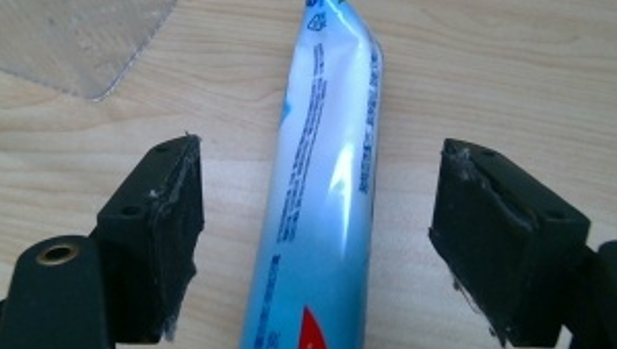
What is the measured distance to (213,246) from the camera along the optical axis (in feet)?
0.57

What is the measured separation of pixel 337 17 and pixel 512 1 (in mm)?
120

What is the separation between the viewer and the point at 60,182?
0.19 metres

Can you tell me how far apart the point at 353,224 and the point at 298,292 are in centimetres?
2.7

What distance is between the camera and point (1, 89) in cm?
21.0

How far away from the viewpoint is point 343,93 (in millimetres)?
161

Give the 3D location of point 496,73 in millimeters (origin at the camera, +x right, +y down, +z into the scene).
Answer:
(88, -48, 215)

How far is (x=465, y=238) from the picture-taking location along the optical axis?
92 millimetres

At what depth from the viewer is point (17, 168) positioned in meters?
0.19

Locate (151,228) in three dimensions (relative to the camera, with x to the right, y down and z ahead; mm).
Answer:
(-25, 9, 71)

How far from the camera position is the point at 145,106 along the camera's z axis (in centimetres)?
20.6

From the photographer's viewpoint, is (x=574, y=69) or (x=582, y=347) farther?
(x=574, y=69)

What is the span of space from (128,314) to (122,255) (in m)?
0.01

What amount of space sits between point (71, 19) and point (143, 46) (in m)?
0.06

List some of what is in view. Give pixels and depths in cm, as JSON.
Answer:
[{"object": "toothpaste tube", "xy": [325, 207], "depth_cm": 14.1}]

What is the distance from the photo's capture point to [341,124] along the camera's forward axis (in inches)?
6.06

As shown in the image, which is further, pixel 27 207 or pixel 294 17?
pixel 294 17

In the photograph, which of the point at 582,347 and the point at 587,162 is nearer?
the point at 582,347
